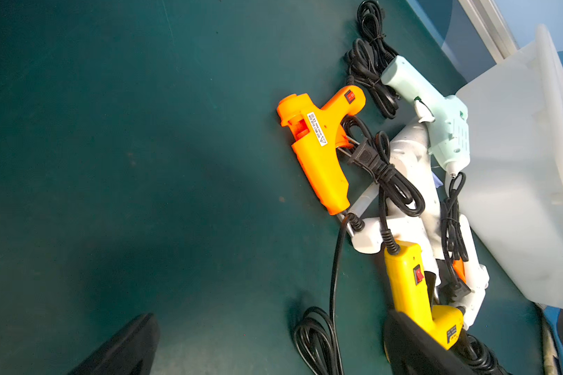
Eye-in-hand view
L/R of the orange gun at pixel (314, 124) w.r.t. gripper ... Right
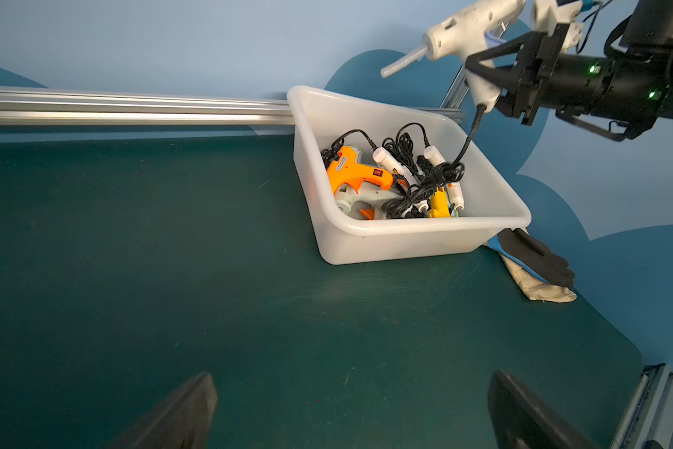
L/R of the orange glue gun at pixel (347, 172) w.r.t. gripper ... Left
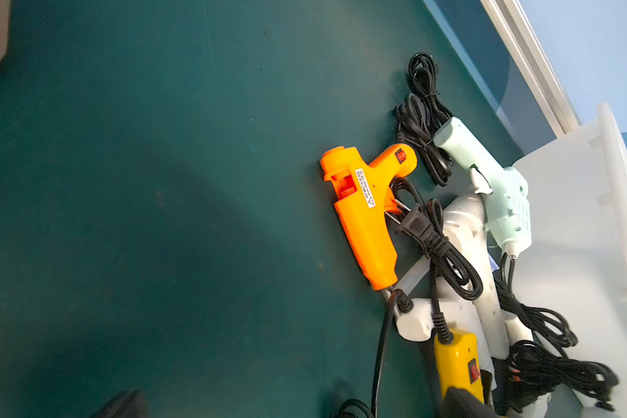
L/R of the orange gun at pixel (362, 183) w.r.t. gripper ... Right
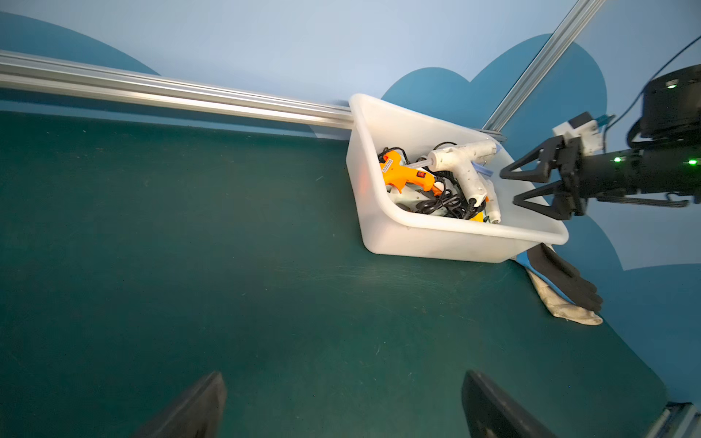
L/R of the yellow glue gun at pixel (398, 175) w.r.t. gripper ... Right
